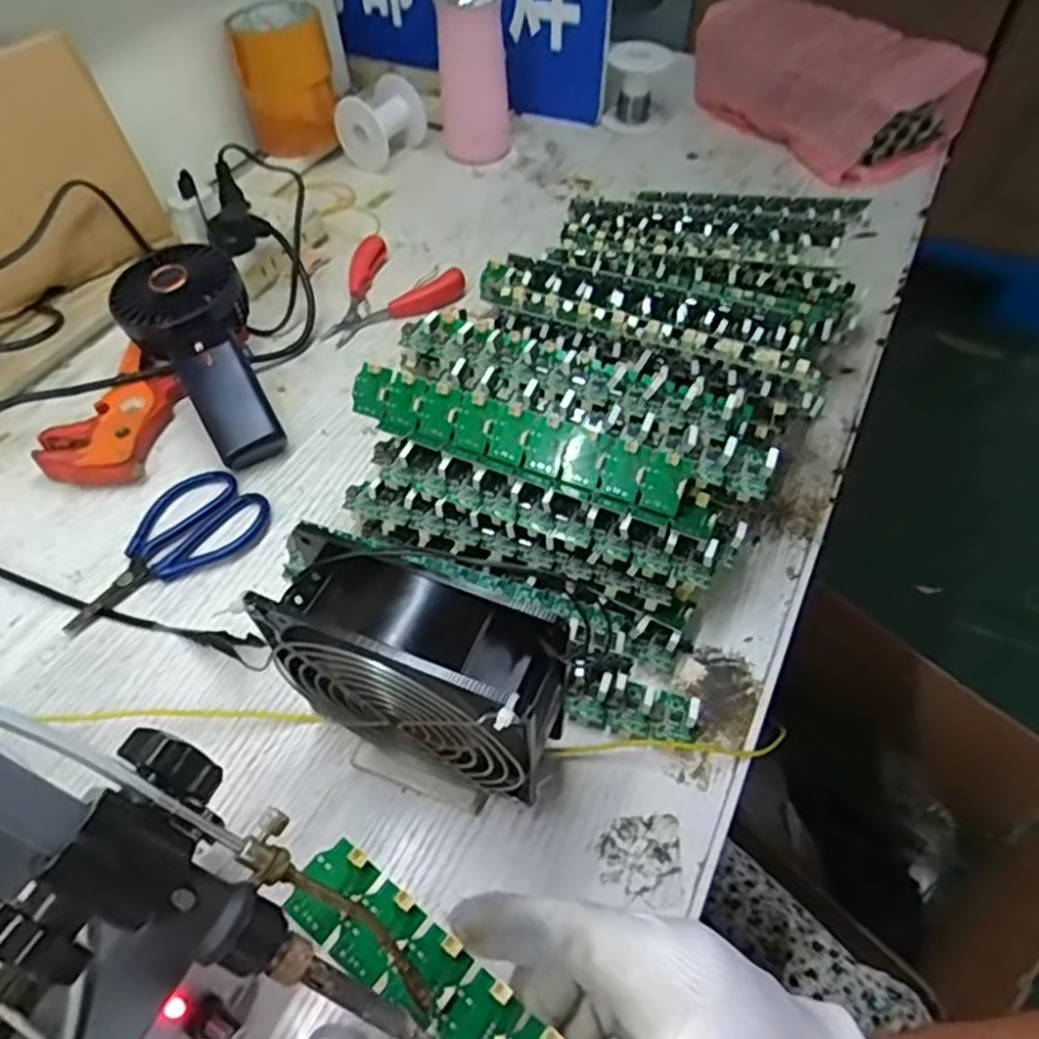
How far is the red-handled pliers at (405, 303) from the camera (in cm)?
59.5
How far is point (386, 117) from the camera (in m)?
0.684
